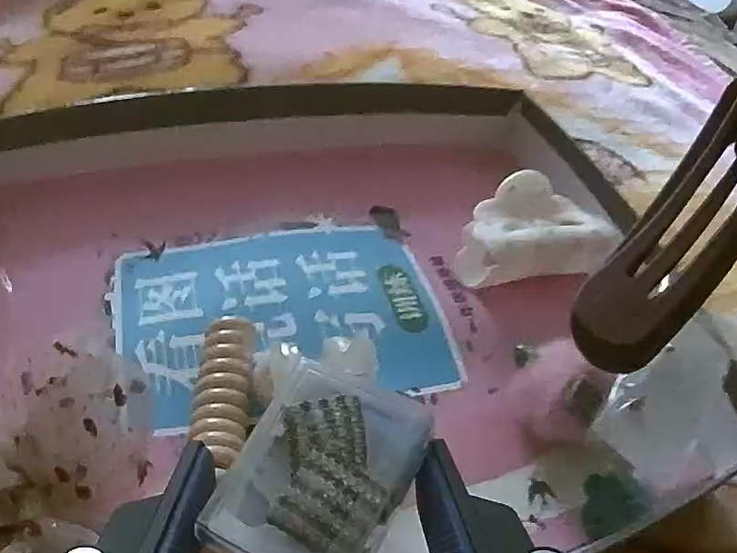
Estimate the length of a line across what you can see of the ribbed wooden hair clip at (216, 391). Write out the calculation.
Actual size ~ 1.8 cm
Edges: (194, 390), (252, 395)
Size in pixels = sqrt((252 - 194)**2 + (395 - 390)**2) = 58 px
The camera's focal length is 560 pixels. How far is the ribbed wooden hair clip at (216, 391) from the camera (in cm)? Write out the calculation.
Distance from the camera = focal length * actual size / size in pixels = 560 * 1.8 / 58 = 17.4 cm
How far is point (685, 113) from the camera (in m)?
0.40
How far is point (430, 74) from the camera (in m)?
0.35
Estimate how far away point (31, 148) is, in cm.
23.1
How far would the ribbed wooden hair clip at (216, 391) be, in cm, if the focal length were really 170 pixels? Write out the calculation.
Distance from the camera = focal length * actual size / size in pixels = 170 * 1.8 / 58 = 5.3 cm
